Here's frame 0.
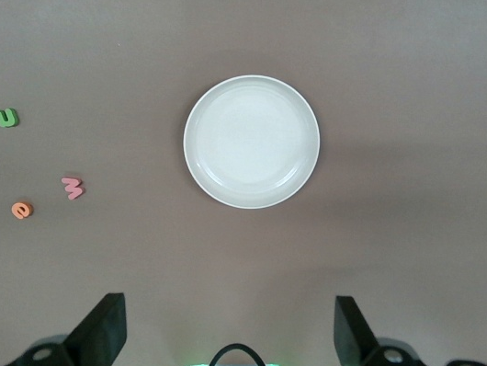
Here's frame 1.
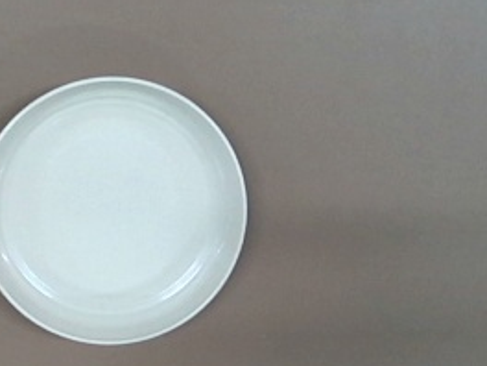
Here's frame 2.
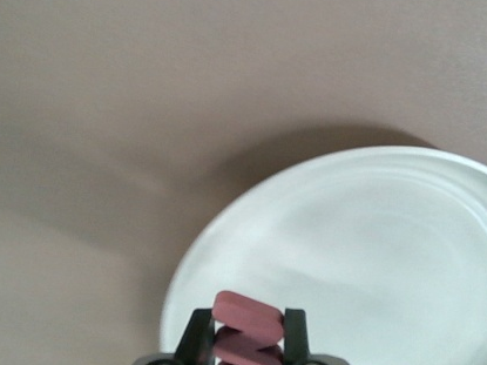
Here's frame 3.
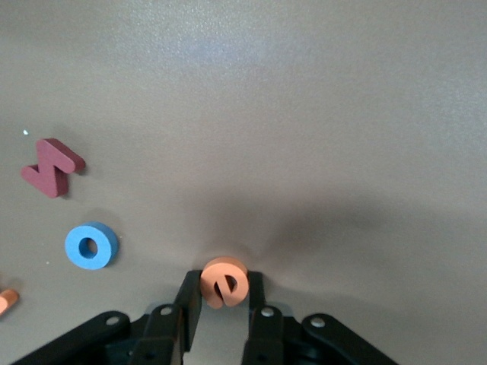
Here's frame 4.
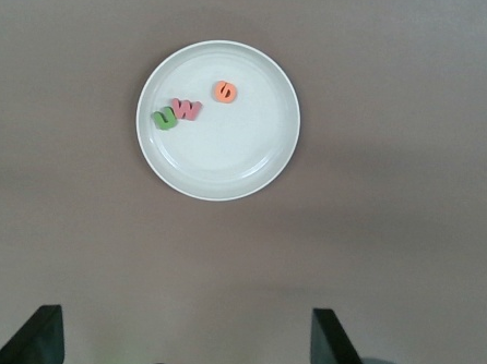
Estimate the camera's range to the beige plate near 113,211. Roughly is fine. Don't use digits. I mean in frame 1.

Five hundred thirty-three millimetres.

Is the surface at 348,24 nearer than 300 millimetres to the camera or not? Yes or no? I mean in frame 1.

No.

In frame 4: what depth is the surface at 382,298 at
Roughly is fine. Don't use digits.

Six hundred forty-five millimetres.

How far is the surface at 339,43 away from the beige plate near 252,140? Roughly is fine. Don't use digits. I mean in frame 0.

One hundred eighty-seven millimetres.

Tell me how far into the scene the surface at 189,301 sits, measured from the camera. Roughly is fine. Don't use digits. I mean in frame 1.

Five hundred forty-seven millimetres.

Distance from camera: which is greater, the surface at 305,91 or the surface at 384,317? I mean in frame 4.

The surface at 384,317.

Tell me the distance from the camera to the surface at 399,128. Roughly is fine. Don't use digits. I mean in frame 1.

Five hundred seventy-seven millimetres.

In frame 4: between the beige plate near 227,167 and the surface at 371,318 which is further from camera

The surface at 371,318.

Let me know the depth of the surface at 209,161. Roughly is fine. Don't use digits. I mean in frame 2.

Two hundred eight millimetres.

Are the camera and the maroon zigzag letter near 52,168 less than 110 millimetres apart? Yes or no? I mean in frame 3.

No.

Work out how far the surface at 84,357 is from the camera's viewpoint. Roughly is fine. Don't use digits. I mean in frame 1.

Five hundred fifty-two millimetres.

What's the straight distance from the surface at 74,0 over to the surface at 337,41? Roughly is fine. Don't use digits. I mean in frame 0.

Three hundred sixty-one millimetres.

